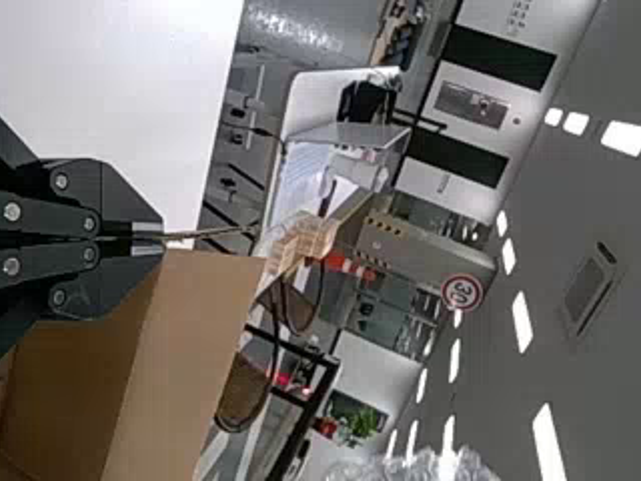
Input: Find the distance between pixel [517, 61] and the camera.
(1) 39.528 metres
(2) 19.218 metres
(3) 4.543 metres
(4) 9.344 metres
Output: 4
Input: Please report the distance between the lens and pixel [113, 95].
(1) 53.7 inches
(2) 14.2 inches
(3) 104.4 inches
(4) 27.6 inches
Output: 2
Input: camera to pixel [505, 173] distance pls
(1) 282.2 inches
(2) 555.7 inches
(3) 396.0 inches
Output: 3
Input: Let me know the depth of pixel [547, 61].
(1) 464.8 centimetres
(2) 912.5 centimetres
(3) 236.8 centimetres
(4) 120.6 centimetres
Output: 2
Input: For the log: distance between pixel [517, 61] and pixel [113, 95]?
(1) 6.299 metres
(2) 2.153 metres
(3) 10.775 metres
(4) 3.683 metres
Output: 3
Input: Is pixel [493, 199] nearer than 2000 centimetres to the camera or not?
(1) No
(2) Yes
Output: 2
